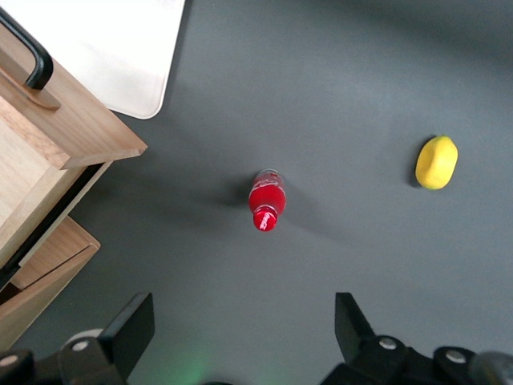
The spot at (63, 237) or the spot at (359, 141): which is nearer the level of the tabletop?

the spot at (359, 141)

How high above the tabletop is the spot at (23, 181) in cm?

23.5cm

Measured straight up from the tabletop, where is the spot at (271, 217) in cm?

18.9cm

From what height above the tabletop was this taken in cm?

53.4cm

